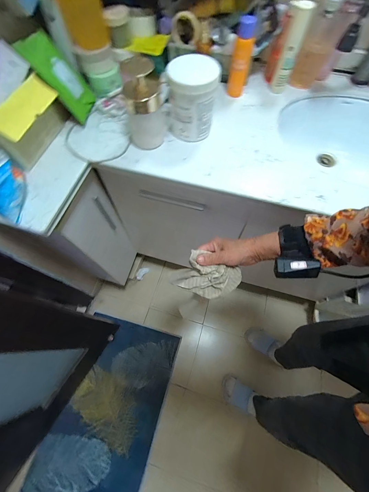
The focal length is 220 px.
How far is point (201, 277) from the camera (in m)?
0.42
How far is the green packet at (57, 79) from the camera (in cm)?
53.3
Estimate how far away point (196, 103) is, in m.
0.47
